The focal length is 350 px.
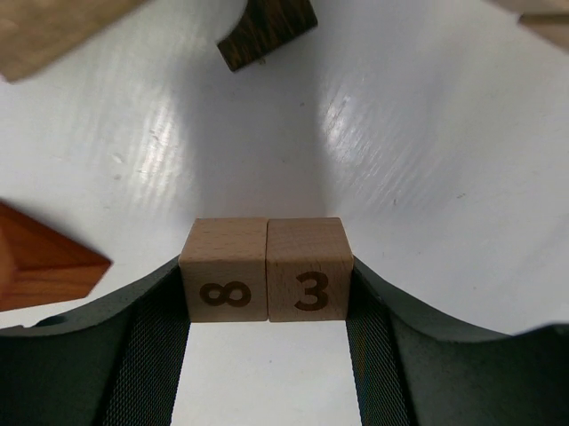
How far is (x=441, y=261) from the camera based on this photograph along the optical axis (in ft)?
0.61

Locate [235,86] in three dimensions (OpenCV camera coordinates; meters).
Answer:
(-0.019, -0.050, 0.134)

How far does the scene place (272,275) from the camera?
0.390 ft

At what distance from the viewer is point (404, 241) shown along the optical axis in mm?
178

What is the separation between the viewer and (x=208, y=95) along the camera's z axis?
0.443 feet

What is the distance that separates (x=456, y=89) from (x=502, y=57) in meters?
0.02

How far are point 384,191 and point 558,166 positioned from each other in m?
0.08

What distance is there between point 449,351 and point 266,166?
0.370ft

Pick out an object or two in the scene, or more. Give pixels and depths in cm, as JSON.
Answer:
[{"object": "dark brown block", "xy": [267, 31], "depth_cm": 10.0}, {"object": "orange-brown block", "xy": [44, 266], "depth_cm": 14.4}]

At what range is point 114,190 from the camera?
152 mm

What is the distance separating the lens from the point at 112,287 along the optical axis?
0.18m

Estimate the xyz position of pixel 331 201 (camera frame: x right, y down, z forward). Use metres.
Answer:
(0.022, -0.007, 0.163)

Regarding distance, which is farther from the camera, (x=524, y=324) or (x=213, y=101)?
(x=524, y=324)

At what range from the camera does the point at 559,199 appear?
0.564 ft

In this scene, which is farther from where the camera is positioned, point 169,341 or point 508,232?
point 508,232

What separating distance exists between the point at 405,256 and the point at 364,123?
0.08m

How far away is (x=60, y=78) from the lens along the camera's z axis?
0.13 meters

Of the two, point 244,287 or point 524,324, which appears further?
point 524,324
